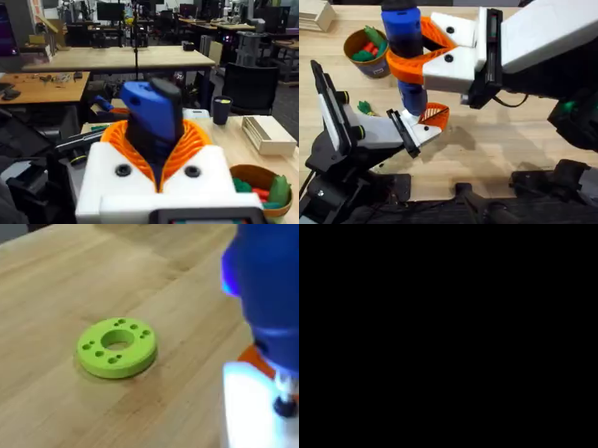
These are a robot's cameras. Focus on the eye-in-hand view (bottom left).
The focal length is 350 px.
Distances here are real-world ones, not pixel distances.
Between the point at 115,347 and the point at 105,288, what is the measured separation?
14.2 centimetres

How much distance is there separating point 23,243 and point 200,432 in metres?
0.498

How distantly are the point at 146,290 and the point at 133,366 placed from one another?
0.177 meters

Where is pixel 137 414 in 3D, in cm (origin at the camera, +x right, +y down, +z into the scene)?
(-1.1, 7.8, 35.7)

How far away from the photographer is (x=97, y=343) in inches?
16.22

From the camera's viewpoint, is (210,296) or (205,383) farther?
(210,296)

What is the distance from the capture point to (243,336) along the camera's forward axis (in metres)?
0.439

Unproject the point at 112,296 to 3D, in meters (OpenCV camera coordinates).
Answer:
(-0.053, -0.058, 0.523)

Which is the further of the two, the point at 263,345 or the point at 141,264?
the point at 141,264

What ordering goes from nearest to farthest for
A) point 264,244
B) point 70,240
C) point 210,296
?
point 264,244 → point 210,296 → point 70,240

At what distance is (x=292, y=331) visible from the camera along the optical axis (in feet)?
0.401

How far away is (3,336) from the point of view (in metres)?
0.464

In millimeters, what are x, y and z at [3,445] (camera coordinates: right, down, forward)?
(-128, 98, 343)

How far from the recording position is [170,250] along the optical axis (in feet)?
2.083

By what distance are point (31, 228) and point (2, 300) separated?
98.11 inches

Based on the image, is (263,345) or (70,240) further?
(70,240)

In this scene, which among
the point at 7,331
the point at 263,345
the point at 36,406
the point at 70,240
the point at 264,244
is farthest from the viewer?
the point at 70,240

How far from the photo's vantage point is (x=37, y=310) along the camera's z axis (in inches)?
19.86

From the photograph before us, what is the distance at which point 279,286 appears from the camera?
0.371 feet

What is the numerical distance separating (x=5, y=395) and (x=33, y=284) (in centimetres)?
21.5

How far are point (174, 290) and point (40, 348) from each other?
0.204 metres

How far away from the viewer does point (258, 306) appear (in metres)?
0.126

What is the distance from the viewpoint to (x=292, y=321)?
120 millimetres
